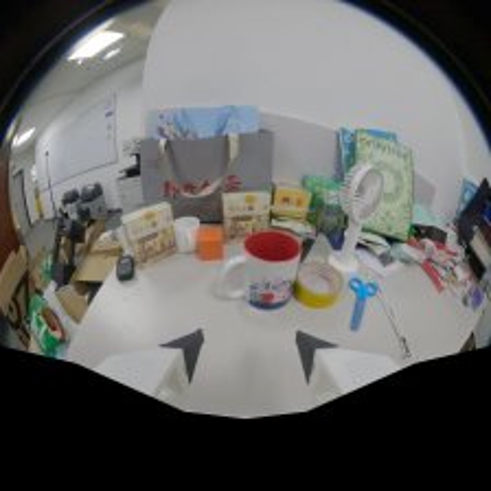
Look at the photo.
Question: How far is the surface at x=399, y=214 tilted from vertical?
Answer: ~23°

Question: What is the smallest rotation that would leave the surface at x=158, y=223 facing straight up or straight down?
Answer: ~90°

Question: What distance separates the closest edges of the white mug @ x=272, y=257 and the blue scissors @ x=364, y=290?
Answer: ~10.5 centimeters

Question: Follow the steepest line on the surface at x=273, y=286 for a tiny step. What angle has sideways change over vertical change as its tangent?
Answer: ~0°

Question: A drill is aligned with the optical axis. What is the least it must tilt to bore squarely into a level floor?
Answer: ~57°

